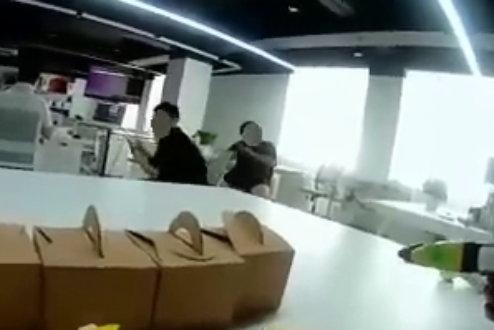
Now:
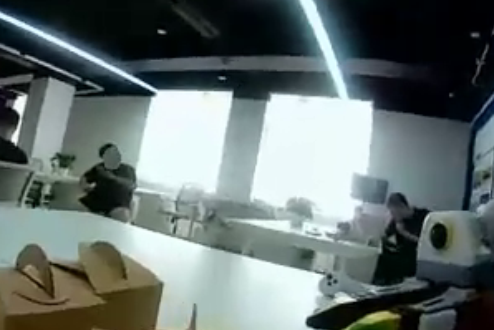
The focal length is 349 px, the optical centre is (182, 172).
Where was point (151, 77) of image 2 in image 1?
[287, 54]
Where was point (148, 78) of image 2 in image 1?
[284, 56]
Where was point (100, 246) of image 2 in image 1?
[242, 215]
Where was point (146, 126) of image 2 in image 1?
[286, 104]
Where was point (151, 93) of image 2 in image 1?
[289, 70]
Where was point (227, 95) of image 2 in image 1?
[364, 72]
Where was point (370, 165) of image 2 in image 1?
out of view
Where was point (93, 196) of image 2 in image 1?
[235, 173]
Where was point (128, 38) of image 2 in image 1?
[260, 17]
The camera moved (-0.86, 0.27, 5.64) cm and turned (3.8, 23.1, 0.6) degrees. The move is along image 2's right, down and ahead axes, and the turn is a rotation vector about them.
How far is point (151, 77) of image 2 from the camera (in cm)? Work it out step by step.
Match in image 1: (287, 54)
Lens distortion: too large to triangulate
Depth by eye ≈ 551.4 cm
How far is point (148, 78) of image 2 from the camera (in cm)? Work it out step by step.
Match in image 1: (284, 56)
Lens distortion: too large to triangulate
Depth by eye ≈ 554.0 cm
